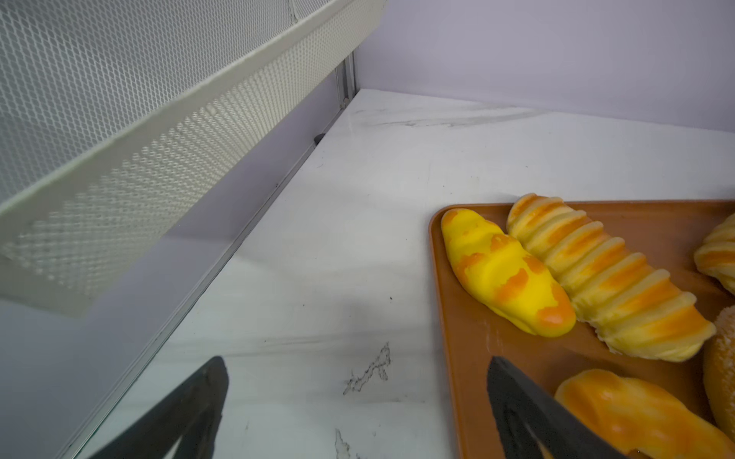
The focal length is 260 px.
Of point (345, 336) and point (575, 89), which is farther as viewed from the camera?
point (575, 89)

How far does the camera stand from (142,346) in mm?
245

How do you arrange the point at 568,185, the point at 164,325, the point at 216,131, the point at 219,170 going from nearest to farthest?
1. the point at 216,131
2. the point at 219,170
3. the point at 164,325
4. the point at 568,185

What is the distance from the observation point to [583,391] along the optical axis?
0.514ft

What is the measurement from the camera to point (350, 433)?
0.584ft

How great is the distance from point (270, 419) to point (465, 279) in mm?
178

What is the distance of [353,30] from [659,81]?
1.418 feet

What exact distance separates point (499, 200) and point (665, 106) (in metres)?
0.306

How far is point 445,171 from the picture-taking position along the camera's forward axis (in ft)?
1.079

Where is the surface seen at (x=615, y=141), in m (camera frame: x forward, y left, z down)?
(0.338, -0.334, -0.104)

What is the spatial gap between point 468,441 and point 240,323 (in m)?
0.196

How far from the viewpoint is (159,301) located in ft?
0.841

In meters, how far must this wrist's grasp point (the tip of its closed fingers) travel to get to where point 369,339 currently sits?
0.126

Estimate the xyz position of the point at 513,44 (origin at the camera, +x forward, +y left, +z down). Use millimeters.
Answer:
(381, -226, -250)

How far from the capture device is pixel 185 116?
0.092 m

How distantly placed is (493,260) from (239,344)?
0.219m

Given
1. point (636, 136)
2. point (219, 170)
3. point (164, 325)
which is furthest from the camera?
point (636, 136)

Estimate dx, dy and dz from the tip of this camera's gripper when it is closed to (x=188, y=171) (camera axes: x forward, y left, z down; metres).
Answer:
(0.015, 0.072, -0.072)

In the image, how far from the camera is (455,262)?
224 mm

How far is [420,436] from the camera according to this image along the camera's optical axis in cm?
17.3

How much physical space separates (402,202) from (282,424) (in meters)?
0.225

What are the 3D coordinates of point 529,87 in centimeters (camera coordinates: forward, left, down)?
(40.8, -26.6, -20.5)

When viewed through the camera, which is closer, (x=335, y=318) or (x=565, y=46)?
(x=335, y=318)

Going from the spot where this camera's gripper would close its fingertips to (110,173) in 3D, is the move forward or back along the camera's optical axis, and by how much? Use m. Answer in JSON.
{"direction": "back", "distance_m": 0.018}

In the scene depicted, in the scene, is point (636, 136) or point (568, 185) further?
point (636, 136)

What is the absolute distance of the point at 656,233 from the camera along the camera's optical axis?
24.6 cm

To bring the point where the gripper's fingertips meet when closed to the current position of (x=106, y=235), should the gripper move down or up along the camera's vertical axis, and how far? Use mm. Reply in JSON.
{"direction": "up", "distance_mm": 48}
